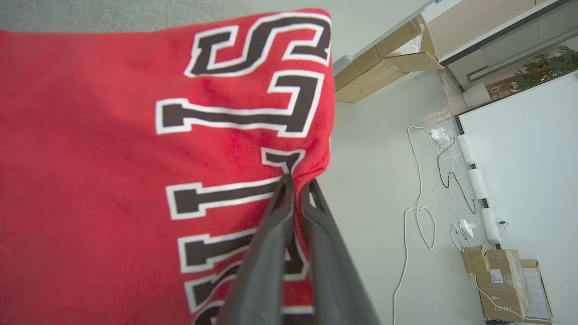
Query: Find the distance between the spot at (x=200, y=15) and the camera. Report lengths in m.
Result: 0.201 m
